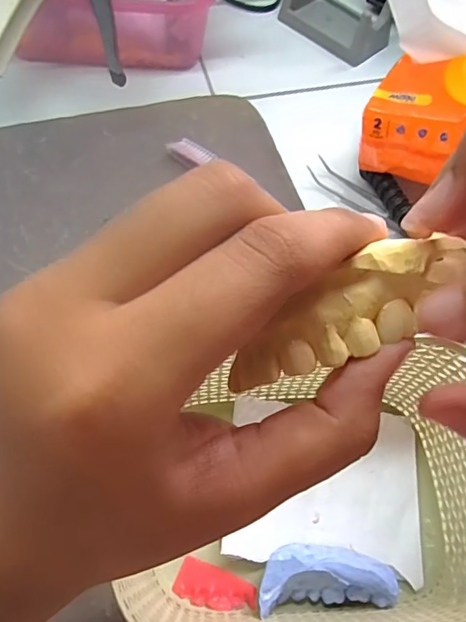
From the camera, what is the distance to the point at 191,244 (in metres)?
0.089

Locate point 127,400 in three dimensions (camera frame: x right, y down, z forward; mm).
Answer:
(-18, 15, 78)

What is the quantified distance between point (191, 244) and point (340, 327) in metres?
0.041

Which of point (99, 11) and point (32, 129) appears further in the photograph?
point (32, 129)

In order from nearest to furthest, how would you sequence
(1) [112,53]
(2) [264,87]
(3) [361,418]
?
(3) [361,418] → (1) [112,53] → (2) [264,87]

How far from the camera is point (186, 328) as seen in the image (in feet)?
0.266

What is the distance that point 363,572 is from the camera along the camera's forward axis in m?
0.219

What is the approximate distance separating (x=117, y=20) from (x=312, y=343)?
1.236ft

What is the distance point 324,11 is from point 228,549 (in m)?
0.460

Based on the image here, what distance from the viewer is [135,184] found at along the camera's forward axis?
0.353 meters

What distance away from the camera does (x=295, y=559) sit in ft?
0.723

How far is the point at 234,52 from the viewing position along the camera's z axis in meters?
0.436

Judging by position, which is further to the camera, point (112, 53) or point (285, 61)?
point (285, 61)

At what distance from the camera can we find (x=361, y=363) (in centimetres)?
10.6

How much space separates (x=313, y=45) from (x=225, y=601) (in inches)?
17.27

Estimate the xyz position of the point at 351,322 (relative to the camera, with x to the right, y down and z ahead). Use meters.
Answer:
(0.027, 0.003, 0.107)

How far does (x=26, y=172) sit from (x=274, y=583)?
0.320 m

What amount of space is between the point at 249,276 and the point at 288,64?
0.398m

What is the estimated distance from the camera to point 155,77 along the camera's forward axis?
16.45 inches

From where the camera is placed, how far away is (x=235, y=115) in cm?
38.9

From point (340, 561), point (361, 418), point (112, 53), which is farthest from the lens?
point (112, 53)

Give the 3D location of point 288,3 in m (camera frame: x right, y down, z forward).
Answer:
(0.052, -0.286, 0.443)

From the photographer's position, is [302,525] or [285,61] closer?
[302,525]
